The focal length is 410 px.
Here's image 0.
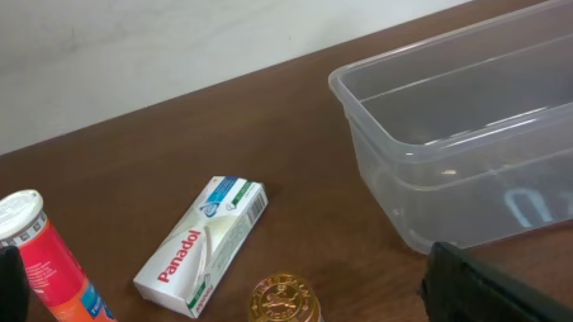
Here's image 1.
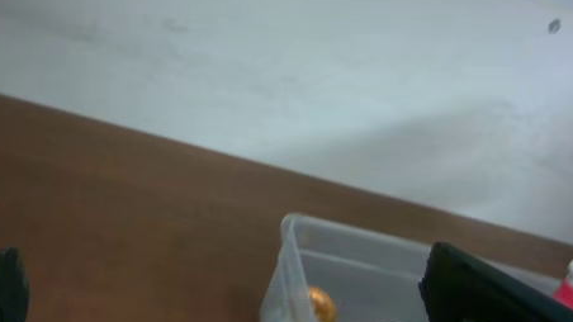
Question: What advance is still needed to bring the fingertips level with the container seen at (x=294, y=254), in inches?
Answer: ~6.6 inches.

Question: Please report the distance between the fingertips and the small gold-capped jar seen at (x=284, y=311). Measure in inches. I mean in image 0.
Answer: ~5.3 inches.

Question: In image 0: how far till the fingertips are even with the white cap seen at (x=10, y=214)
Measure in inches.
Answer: ~3.5 inches.

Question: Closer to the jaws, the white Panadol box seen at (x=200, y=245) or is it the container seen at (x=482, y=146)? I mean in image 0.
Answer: The container.

